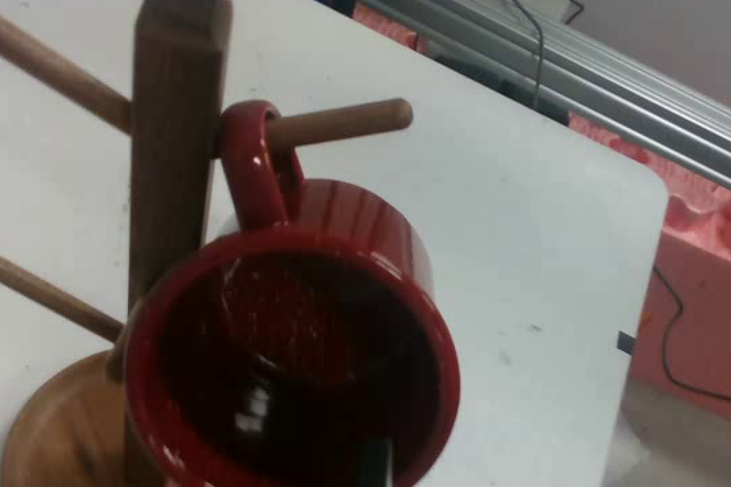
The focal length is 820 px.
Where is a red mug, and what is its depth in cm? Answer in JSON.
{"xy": [294, 343], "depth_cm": 33.4}
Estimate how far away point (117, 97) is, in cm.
24.4
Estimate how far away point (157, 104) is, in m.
0.23
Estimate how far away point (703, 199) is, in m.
1.13
